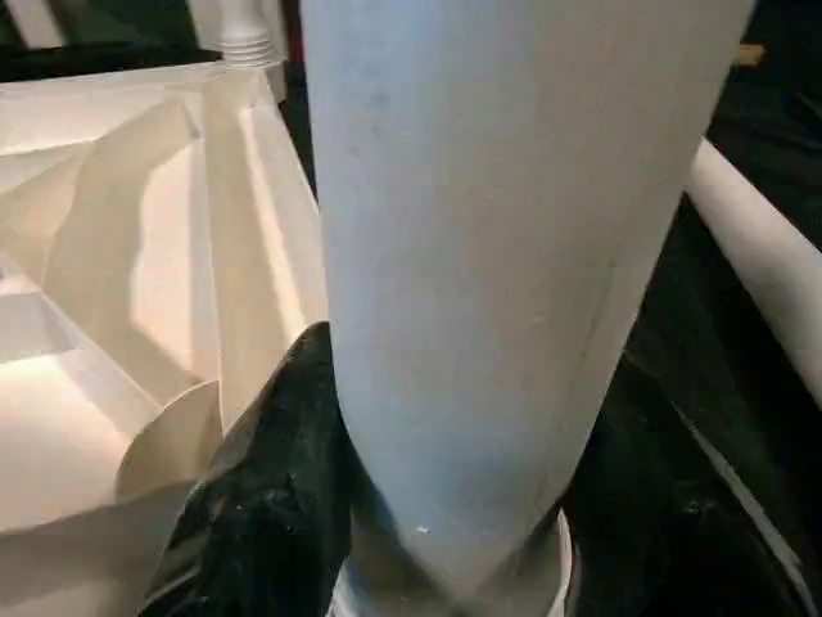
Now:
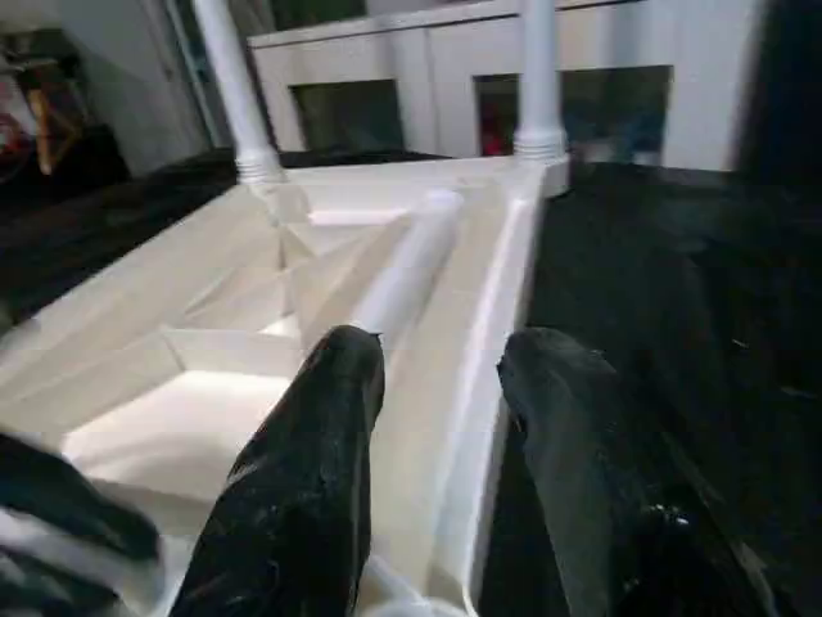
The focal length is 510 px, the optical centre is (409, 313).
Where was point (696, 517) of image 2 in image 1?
on the gripper
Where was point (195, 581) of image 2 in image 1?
on the gripper
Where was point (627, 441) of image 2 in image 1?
on the gripper
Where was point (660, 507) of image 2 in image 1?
on the gripper
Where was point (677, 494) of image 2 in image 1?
on the gripper
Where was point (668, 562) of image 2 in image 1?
on the gripper
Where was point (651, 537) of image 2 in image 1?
on the gripper
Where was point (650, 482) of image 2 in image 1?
on the gripper
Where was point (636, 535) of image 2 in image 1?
on the gripper
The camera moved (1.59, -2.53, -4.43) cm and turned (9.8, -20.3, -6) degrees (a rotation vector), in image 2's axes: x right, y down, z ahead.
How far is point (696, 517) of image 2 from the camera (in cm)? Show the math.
Same point in image 1: it moves with the camera, so can't triangulate
Depth by eye ≈ 6.2 cm
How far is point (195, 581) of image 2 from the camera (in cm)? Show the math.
Same point in image 1: it moves with the camera, so can't triangulate
Depth by eye ≈ 5.9 cm
